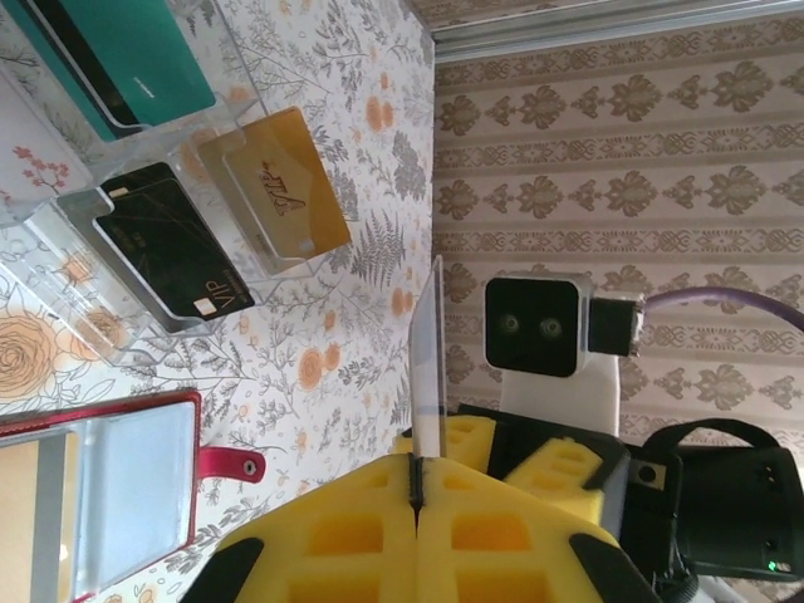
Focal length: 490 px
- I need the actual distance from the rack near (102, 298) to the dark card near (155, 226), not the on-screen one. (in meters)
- approx. 0.067 m
